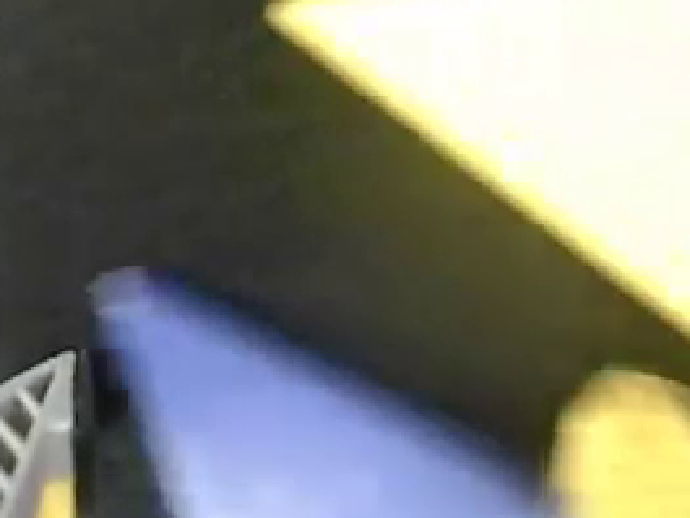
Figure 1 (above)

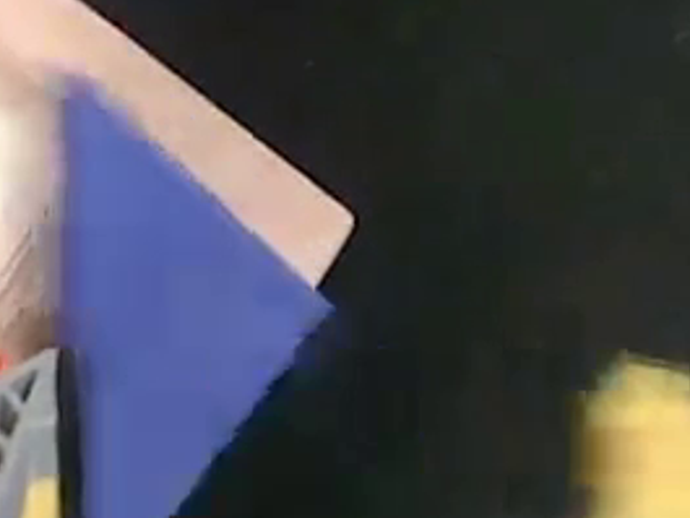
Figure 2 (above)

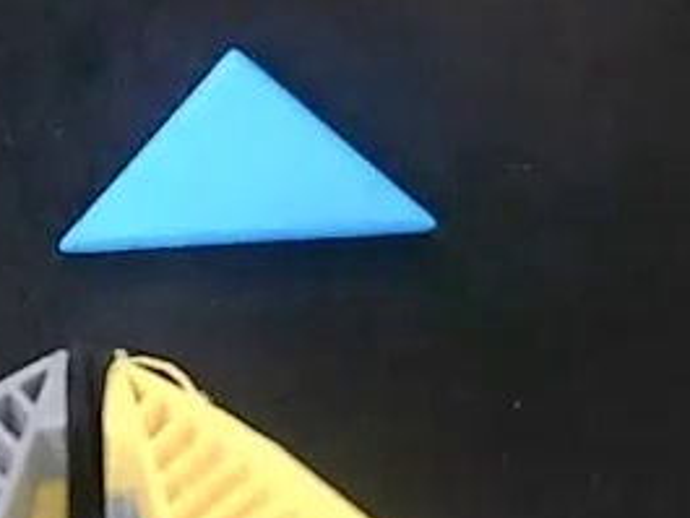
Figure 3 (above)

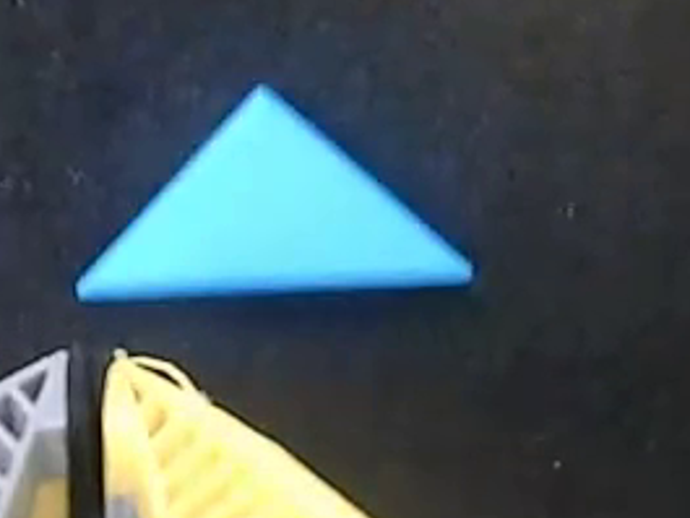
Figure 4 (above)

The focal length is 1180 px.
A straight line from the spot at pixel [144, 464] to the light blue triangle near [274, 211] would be 0.042 m long.
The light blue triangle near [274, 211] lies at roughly 0.146 m from the camera.
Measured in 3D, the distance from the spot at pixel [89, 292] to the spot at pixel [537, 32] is 0.067 m.
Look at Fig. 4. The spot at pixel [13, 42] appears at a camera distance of 0.153 m.
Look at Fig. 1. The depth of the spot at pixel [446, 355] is 0.106 m.
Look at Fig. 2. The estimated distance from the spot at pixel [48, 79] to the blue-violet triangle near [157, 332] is 0.033 m.
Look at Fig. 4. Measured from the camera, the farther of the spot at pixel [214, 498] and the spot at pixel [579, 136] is the spot at pixel [579, 136].
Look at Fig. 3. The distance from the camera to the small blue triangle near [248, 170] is 0.151 m.
